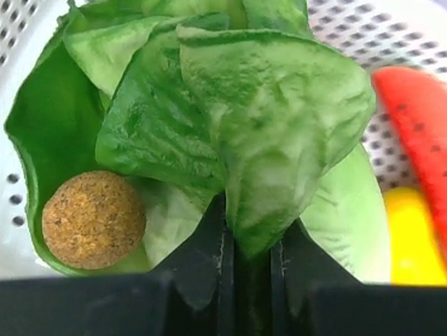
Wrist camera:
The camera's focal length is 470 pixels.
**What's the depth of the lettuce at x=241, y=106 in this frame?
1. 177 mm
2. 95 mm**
2.

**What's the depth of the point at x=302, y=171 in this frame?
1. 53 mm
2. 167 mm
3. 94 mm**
3.

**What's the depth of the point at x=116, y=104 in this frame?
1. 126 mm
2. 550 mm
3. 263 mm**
1.

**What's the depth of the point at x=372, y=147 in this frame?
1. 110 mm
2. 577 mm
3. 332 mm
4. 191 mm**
3.

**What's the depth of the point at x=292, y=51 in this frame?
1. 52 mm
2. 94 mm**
2.

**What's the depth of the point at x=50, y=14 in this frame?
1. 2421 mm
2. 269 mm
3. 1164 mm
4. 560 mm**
2.

